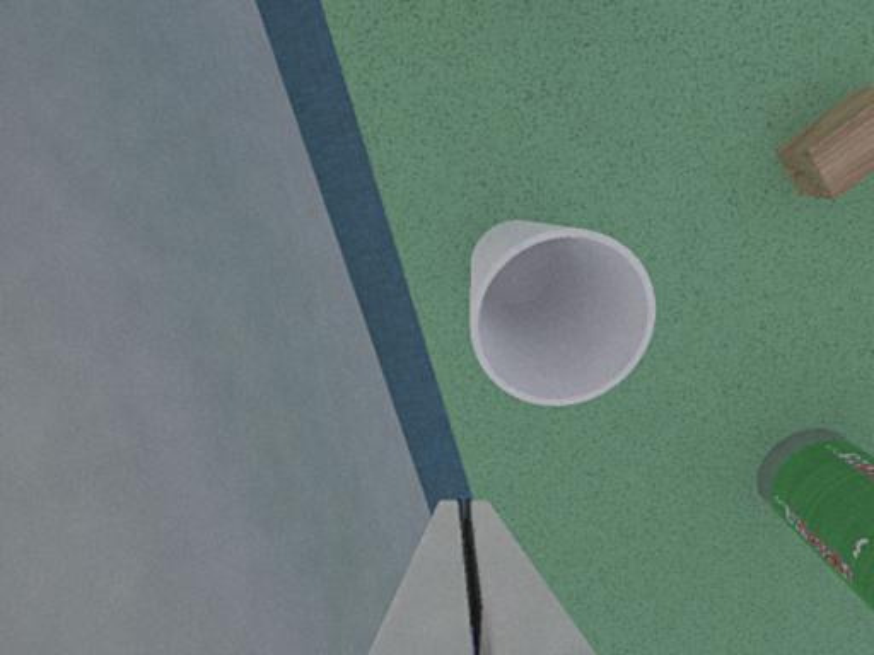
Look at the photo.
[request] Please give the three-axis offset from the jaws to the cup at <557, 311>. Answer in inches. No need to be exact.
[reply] About 2 inches right, 0 inches up and 7 inches forward.
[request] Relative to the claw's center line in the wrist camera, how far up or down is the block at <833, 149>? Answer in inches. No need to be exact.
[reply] About 4 inches up.
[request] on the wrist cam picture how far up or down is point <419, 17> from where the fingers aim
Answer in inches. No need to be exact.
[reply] Moving 6 inches up aligns it.
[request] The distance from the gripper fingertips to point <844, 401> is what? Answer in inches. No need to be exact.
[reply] roughly 14 inches
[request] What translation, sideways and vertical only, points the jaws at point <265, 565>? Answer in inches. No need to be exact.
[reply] Translate 6 inches left and 10 inches down.
